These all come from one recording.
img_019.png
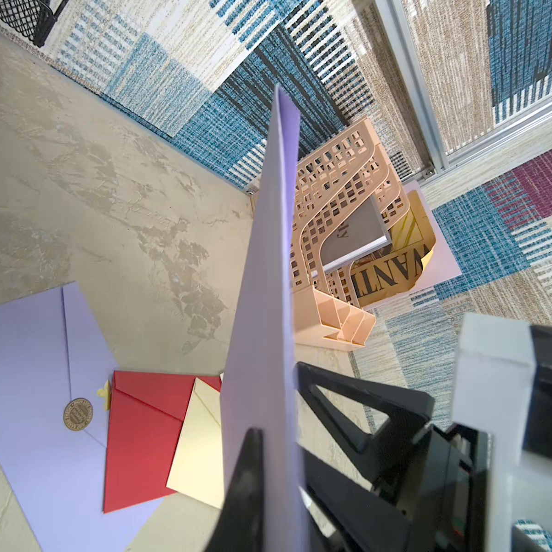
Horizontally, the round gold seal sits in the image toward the left.
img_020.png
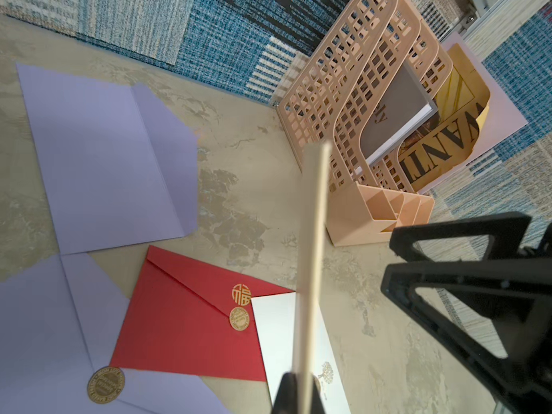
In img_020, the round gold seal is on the left.
